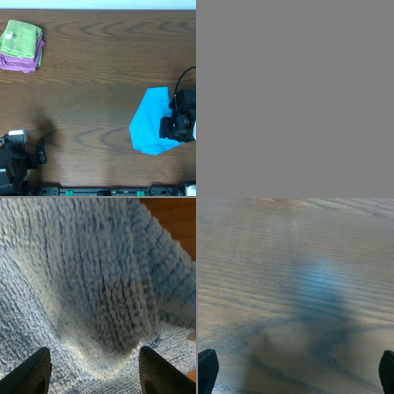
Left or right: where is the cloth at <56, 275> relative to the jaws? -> left
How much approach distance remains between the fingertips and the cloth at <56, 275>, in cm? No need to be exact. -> 3
